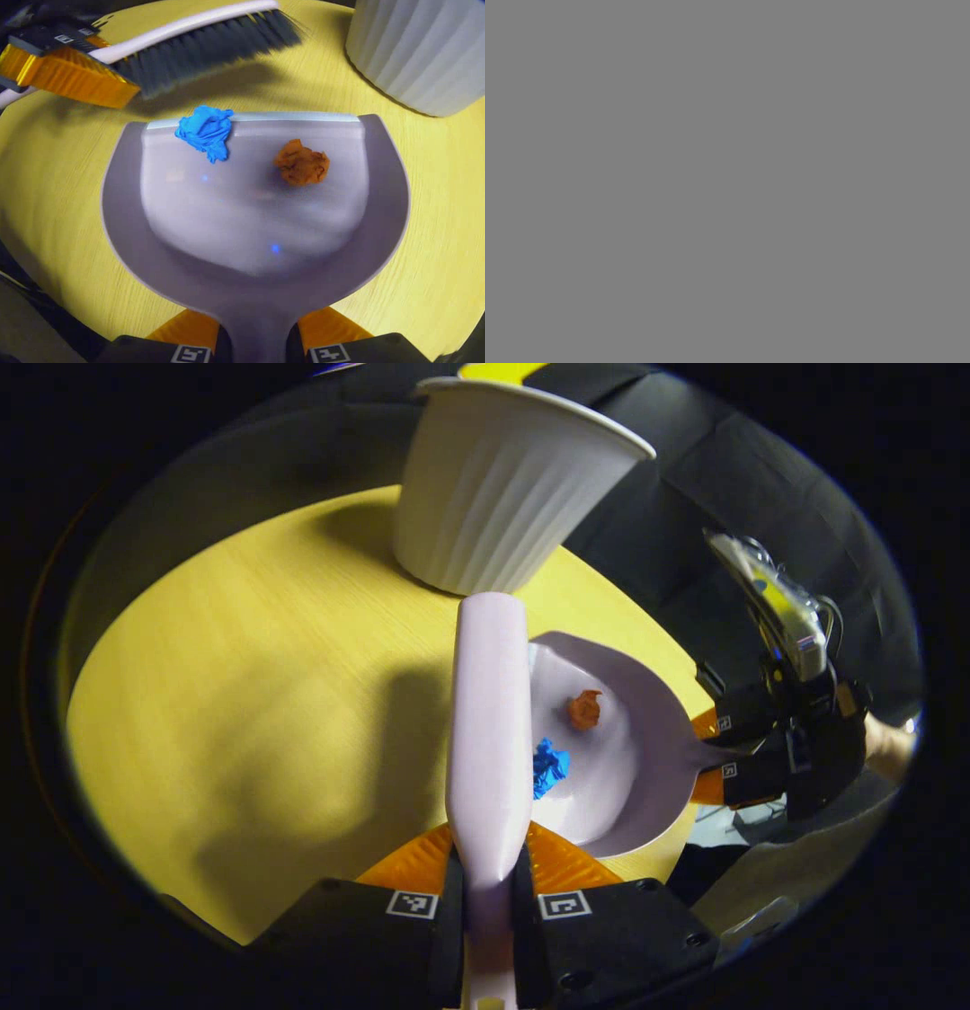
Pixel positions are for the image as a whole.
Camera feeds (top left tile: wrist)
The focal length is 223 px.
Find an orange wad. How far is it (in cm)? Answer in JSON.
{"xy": [302, 163], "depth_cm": 16.3}
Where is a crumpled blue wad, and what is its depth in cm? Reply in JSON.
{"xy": [207, 132], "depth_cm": 16.3}
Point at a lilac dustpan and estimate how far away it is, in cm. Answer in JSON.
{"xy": [255, 238], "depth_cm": 16.1}
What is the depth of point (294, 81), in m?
0.22
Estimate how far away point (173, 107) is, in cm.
22.0
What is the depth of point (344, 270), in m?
0.13
